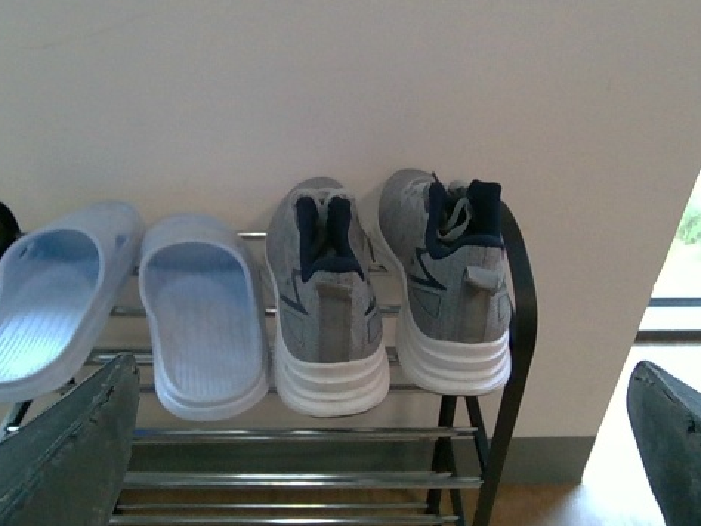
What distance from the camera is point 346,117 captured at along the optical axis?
57.6 cm

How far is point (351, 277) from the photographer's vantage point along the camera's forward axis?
405 mm

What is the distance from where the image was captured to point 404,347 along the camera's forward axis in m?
0.44

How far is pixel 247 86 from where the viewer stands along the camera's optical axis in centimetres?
55.5

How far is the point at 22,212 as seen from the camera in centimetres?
62.4

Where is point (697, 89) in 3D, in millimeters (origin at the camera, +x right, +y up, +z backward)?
(337, 169, -571)

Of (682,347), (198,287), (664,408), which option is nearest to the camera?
(664,408)

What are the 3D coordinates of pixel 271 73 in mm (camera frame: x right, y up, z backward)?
(-75, 179, -548)

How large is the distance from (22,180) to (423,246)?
442mm

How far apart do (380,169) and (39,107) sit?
344 mm

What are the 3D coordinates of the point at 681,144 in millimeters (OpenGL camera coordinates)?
(338, 122, -603)

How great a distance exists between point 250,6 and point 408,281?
0.29 metres

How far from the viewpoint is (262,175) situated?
0.60m

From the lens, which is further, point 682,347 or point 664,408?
point 682,347

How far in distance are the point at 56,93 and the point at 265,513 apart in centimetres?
67.8

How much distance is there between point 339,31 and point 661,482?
0.51 meters

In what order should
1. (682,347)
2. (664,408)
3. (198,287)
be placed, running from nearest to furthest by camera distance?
1. (664,408)
2. (198,287)
3. (682,347)

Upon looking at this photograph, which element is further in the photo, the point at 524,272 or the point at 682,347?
the point at 682,347

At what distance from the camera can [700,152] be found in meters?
0.61

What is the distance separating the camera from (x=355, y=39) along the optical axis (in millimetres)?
534

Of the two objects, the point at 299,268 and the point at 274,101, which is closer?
the point at 299,268

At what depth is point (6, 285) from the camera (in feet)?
1.51

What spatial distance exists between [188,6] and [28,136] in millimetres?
216
